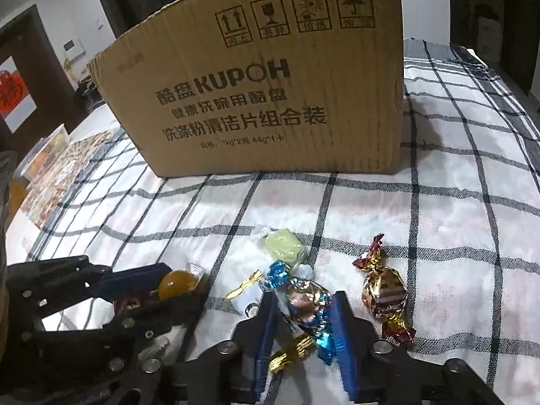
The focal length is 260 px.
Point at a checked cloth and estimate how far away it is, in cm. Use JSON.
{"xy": [485, 241], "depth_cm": 13.4}
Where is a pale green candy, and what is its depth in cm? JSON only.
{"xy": [282, 244], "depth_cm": 15.2}
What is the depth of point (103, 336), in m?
0.085
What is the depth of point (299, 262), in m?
0.148
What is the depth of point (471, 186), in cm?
16.0
